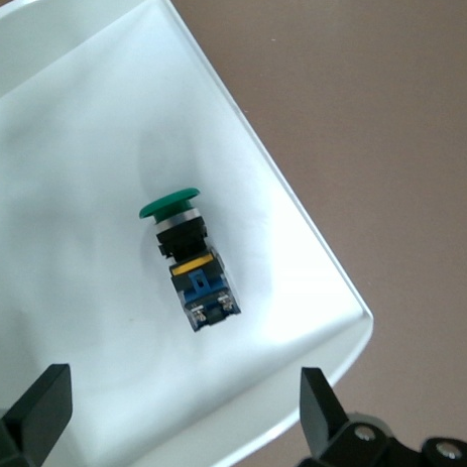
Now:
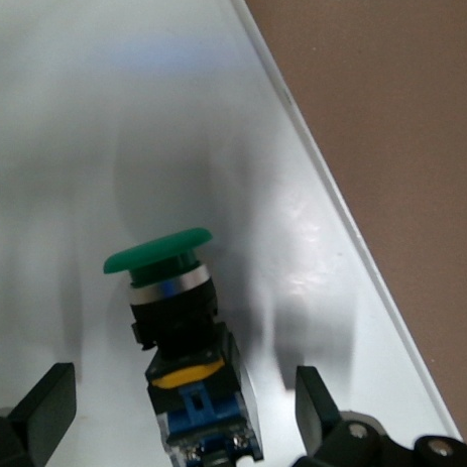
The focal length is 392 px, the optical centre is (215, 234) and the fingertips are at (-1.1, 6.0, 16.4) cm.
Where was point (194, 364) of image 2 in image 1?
[195, 258]
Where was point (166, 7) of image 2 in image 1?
[161, 64]
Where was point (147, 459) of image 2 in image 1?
[172, 332]
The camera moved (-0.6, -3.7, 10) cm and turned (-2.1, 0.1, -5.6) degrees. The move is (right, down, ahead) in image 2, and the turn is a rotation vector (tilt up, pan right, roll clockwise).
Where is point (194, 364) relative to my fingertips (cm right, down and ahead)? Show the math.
In image 1: (195, 258)
Lens distortion: small
Corrected for the turn = (195, 258) rotated by (2.1, -0.1, 5.6) degrees = (193, 242)
Parallax in y = 242 - 364 = -122 px
Pixels from centre = 242 - 234 = 8 px
Depth = (focal length * move down - pixels from centre * move ahead) / parallax = (392 * (-3.7) - 8 * 10) / (-122) = (-1450.4 - 80) / (-122) = -1530.4 / (-122) = 12.5 cm
Right of the camera = (x - centre x) * depth / focal length = (194 - 215) * 12.5 / 392 = -0.7 cm
Down from the camera = (y - centre y) * depth / focal length = (364 - 234) * 12.5 / 392 = 4.1 cm
From the fingertips = (right, down, depth) - fingertips = (-0.7, 4.1, 12.5) - (-1.1, 6.0, 16.4) = (0.4, -1.9, -3.9) cm
Would closing now pinch that exact spot? no
